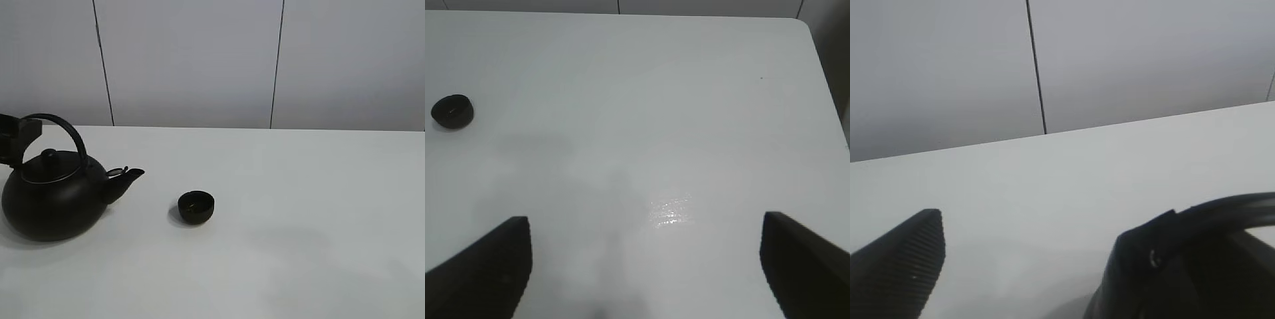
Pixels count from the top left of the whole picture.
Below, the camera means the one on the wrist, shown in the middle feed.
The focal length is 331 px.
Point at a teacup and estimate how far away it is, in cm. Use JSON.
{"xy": [452, 111], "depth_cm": 47.1}
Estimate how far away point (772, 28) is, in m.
0.623
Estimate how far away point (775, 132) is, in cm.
47.1
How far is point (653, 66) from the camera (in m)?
0.558
